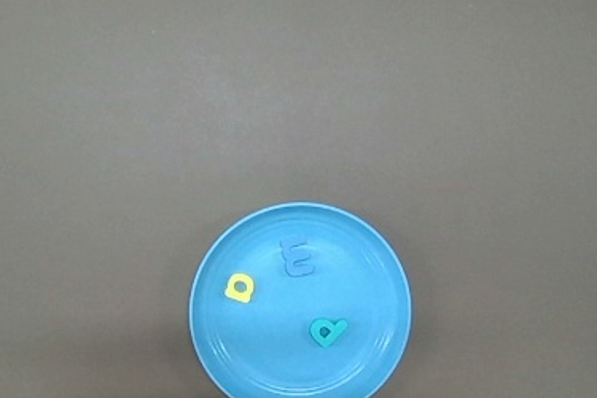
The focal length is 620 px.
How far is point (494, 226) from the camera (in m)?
0.57
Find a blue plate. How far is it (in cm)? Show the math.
Location: (301, 303)
Endpoints: (222, 390), (378, 234)
Size in pixels = sqrt((378 - 222)^2 + (390 - 234)^2) = 221 px
Actual size ≈ 19.6 cm
Depth = focal length * actual size / size in pixels = 620 * 19.6 / 221 = 55.0 cm
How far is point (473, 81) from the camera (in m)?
0.56
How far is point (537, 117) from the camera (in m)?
0.56
